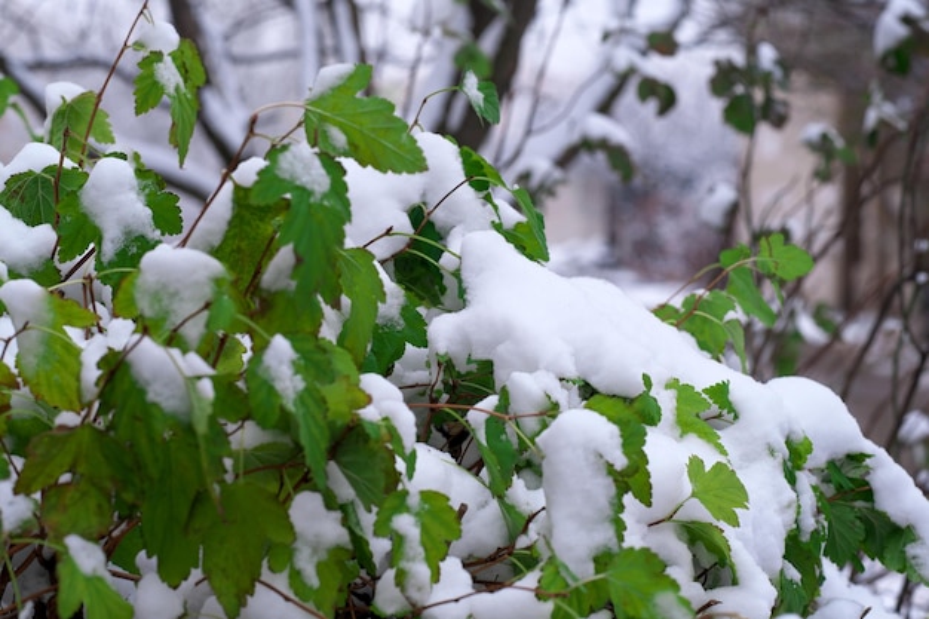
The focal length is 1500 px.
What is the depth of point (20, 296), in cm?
59.2
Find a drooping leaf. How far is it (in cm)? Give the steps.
Pixel: (358, 122)
Edge pixels: (315, 86), (420, 171)
Span in the image = sqrt((420 - 315)^2 + (171 - 86)^2) = 135 px
Physical span: about 5.4 cm
Distance = focal length * physical span / span in the image = 1500 * 5.4 / 135 = 60.0 cm
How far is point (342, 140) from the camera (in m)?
0.60
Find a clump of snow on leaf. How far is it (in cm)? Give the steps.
Pixel: (178, 288)
Edge pixels: (165, 245), (195, 345)
Span in the image = sqrt((195 - 165)^2 + (345 - 245)^2) = 104 px
Physical span: about 3.9 cm
Distance = focal length * physical span / span in the image = 1500 * 3.9 / 104 = 56.2 cm
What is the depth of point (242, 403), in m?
0.56
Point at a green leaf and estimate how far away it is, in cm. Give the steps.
Pixel: (172, 86)
Edge pixels: (168, 54), (181, 165)
Span in the image = sqrt((181 - 168)^2 + (165 - 54)^2) = 112 px
Physical span: about 5.1 cm
Distance = focal length * physical span / span in the image = 1500 * 5.1 / 112 = 68.3 cm
